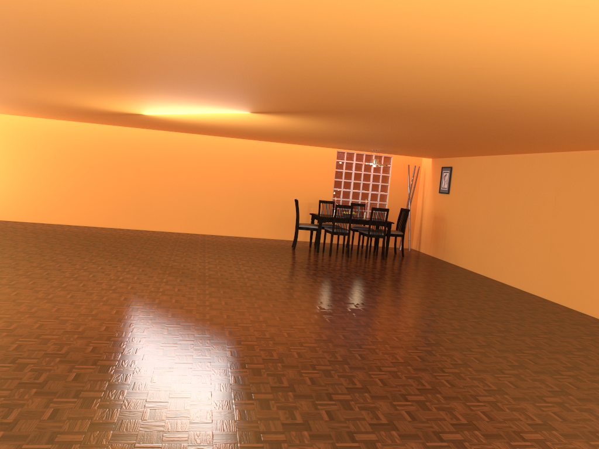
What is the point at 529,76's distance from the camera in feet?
8.13

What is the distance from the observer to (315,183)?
374 inches

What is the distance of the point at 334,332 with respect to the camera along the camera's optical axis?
3.92 m

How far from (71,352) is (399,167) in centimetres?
765

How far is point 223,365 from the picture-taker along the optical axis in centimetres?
305

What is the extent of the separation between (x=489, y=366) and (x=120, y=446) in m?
2.43

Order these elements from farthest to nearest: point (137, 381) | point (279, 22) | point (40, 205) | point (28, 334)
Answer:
point (40, 205) > point (28, 334) > point (137, 381) > point (279, 22)

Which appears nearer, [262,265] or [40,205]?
[262,265]

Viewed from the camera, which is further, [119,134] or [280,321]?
[119,134]

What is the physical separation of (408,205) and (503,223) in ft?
8.72

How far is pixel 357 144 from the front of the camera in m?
7.57

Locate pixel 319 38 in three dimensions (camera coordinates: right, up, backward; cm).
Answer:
(8, 77, -214)

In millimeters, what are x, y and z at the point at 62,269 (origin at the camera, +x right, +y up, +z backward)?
(-2410, -456, -5283)

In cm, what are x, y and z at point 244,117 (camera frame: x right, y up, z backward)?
(-57, 112, -542)

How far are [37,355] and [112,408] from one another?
84 centimetres

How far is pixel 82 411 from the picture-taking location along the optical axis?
2337mm

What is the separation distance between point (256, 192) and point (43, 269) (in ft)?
15.2

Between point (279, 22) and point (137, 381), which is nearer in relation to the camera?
point (279, 22)

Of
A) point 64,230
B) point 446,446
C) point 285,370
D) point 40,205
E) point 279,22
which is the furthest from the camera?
point 40,205

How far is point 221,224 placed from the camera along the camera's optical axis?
926cm

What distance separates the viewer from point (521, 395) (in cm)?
301

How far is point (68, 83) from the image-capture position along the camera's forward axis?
4.12 metres

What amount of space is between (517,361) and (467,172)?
16.2 ft
